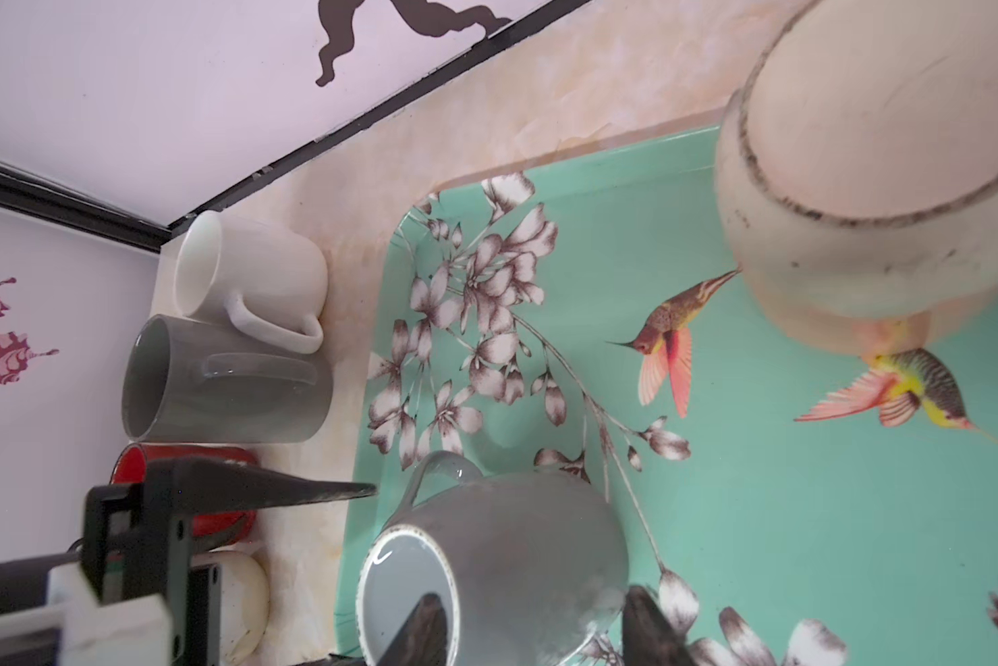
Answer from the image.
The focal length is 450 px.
<question>lateral offset of the tray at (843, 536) from the gripper fingers? Roughly is fine.</question>
<answer>12 cm right</answer>
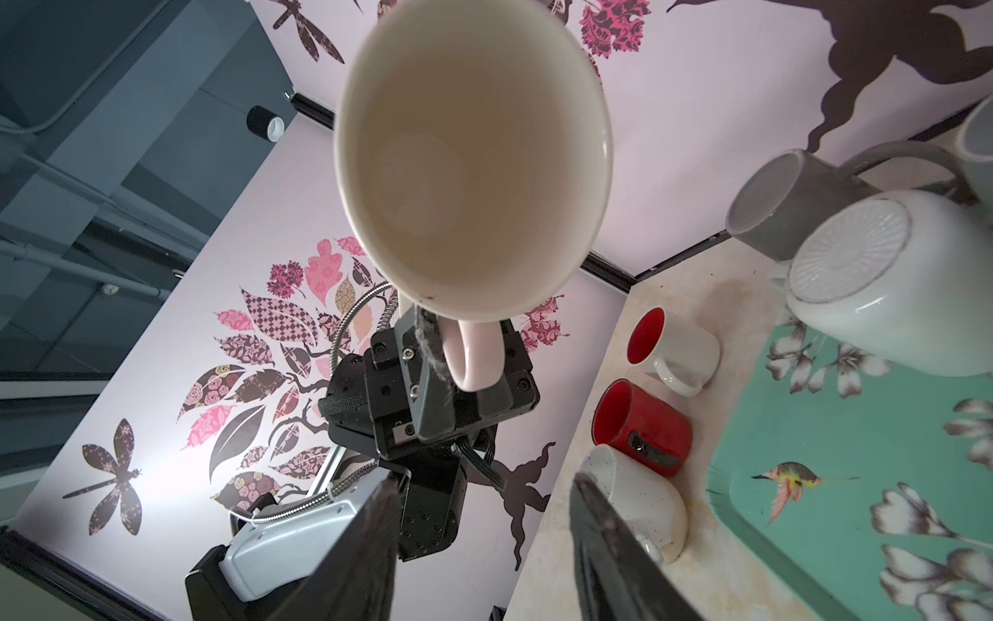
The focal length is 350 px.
<question>lateral offset of the handle at (856, 164) from the gripper fingers? Roughly is fine.</question>
<answer>28 cm right</answer>
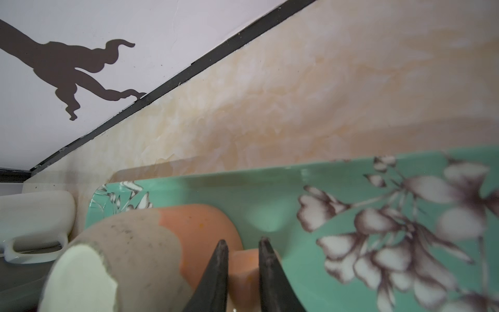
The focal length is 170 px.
<question>lateral offset of the tray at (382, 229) from the gripper fingers? Roughly is fine.</question>
<answer>8 cm right</answer>
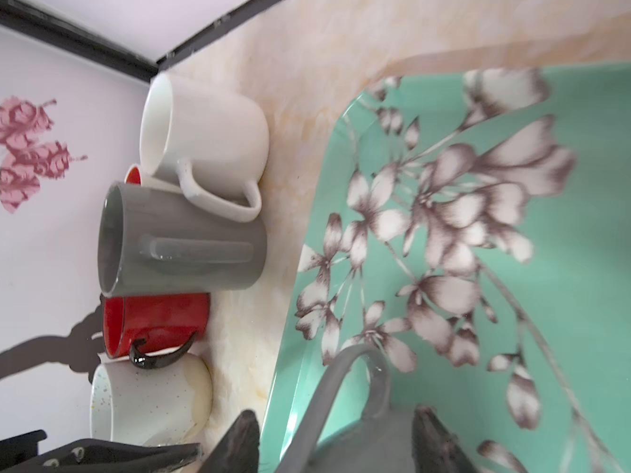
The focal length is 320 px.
<question>lateral offset of the red mug at (149, 325) from the gripper fingers? Roughly is fine.</question>
<answer>18 cm left</answer>
